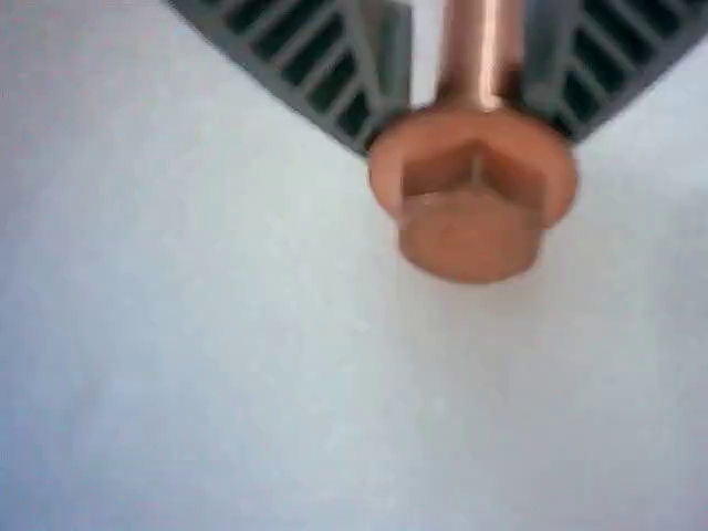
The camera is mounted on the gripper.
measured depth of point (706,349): 15.3 centimeters
